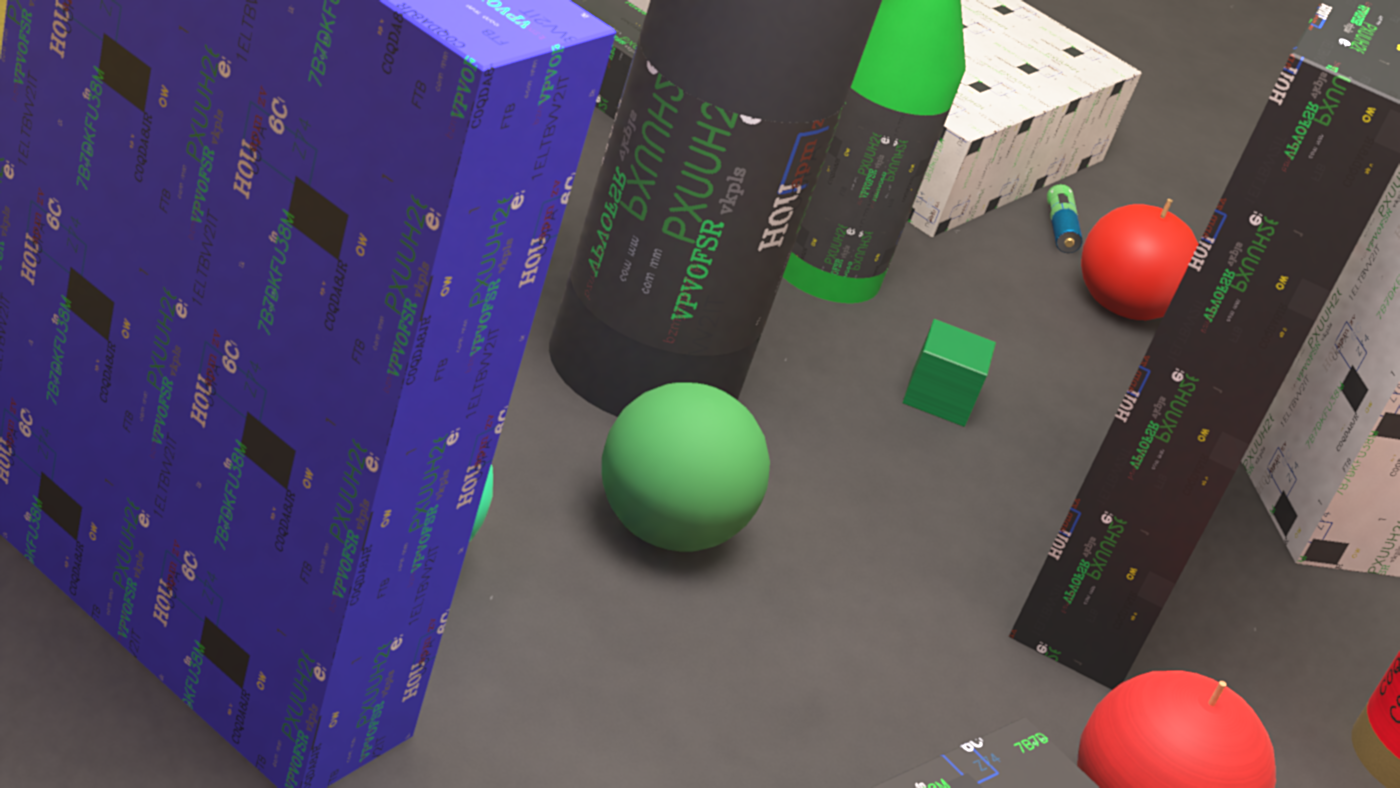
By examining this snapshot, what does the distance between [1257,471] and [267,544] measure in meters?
0.535

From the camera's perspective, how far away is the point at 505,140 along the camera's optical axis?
23.52 inches

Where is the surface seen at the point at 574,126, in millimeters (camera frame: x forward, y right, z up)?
(621, -35, 75)

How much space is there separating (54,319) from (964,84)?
588mm

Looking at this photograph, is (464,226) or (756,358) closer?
(464,226)

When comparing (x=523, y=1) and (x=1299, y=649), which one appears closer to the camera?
(x=523, y=1)

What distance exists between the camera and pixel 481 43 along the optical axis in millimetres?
581

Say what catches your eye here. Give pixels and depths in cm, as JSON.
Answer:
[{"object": "block", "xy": [949, 373], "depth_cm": 100.6}]

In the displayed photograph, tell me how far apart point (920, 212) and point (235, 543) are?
543 millimetres

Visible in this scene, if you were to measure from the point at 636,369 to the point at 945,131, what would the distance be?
0.277 m

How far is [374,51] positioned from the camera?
23.35 inches

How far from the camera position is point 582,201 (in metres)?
1.086

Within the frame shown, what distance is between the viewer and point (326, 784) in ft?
2.404

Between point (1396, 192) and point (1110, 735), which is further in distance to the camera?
point (1396, 192)

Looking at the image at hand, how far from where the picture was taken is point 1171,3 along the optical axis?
1.520 metres

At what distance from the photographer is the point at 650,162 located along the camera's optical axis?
2.914ft

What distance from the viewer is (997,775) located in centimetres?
76.7

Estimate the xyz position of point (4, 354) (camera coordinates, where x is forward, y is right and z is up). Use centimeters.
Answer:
(74.9, -23.5, 1.3)
